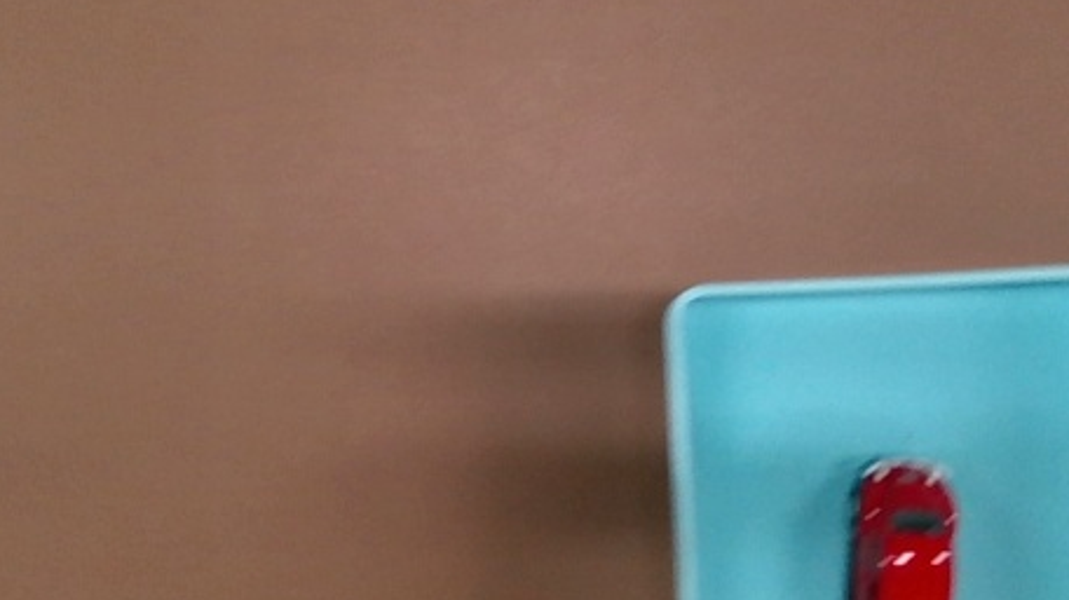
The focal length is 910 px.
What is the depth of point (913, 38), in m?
0.43
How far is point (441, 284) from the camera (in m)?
0.46
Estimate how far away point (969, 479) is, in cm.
43.8
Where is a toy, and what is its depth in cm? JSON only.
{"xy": [903, 573], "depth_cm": 40.6}
